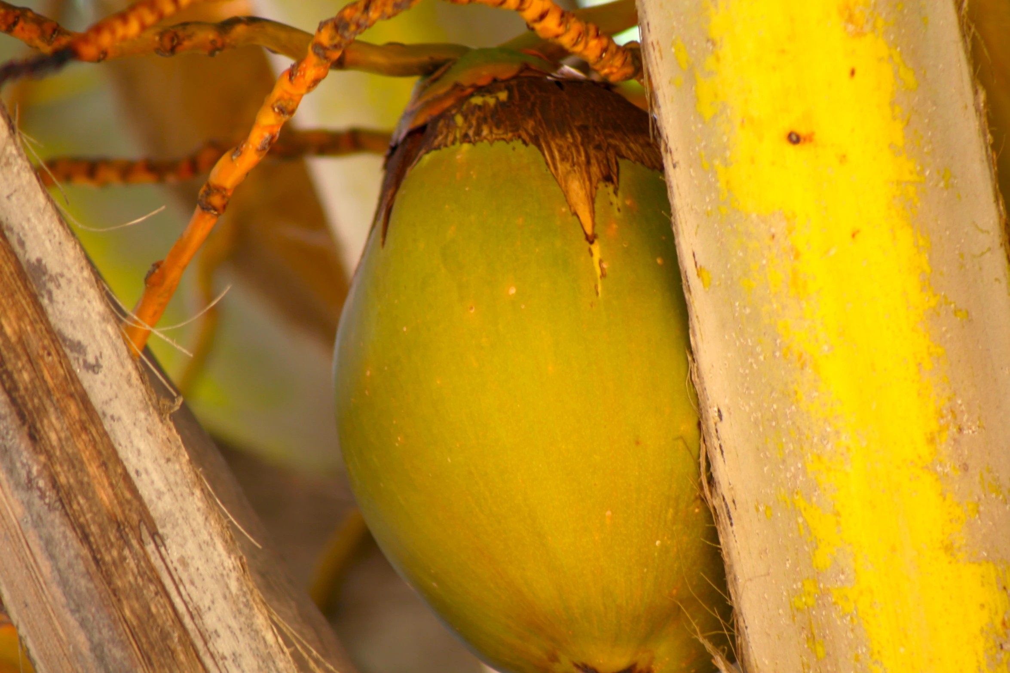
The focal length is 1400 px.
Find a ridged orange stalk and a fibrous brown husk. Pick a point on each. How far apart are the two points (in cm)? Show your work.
Ridged orange stalk: pixel (208, 159), depth ≈ 61.8 cm
Fibrous brown husk: pixel (541, 124), depth ≈ 50.7 cm
Gap in the image plane ≈ 14.4 cm
Depth gap = 61.8 - 50.7 = 11.1 cm
Straight-line distance = √(gap in the image plane² + depth gap²) = √(14.4² + 11.1²) = 18.2 cm
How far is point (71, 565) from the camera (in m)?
0.418
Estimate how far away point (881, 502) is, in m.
0.427
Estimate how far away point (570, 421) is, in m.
0.462
